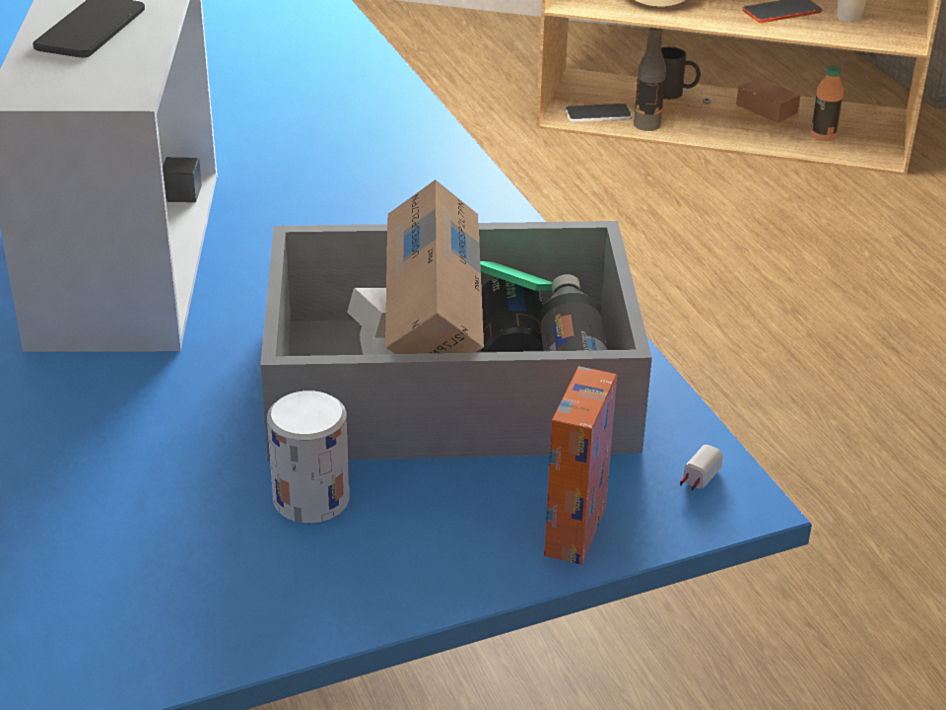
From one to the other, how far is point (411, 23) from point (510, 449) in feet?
8.273

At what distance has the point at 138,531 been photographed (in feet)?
4.971

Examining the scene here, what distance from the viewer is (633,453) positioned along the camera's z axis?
1.622 m

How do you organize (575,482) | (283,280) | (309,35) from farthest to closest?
1. (309,35)
2. (283,280)
3. (575,482)

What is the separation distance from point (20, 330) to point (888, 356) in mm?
1641

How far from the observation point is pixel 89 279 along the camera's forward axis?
1697mm

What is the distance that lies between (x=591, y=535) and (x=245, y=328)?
50.8 centimetres

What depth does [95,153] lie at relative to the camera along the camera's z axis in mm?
1610

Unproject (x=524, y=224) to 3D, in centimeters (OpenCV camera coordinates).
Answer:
(5.7, -14.4, 175.5)

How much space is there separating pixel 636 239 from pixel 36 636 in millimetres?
1928

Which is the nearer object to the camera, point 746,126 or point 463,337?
point 463,337

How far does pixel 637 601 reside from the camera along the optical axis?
2.311 metres

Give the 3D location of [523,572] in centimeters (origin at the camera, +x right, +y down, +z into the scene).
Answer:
(4.7, 20.2, 147.7)

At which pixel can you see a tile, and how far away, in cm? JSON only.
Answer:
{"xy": [515, 276], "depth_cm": 166.5}

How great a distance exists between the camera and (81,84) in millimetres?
1632

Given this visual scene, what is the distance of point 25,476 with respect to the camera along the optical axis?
1577 mm

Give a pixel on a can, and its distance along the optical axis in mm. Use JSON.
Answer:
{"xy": [308, 457], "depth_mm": 1474}

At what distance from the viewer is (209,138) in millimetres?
2031

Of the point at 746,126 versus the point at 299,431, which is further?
the point at 746,126
